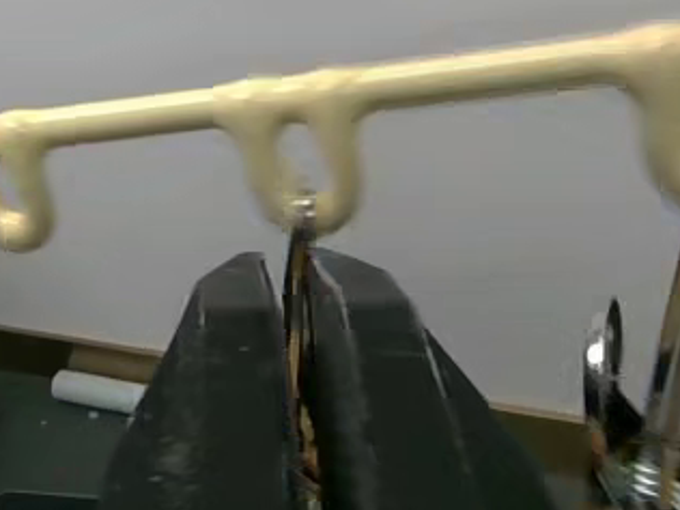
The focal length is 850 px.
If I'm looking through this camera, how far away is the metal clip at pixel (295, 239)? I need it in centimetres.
9.5 cm
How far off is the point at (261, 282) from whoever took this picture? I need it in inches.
3.4 in
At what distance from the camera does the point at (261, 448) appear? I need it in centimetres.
6.5 cm
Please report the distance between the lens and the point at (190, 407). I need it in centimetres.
6.9 cm
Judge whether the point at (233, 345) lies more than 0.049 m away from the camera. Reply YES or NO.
YES
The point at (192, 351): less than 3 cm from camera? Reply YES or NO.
NO
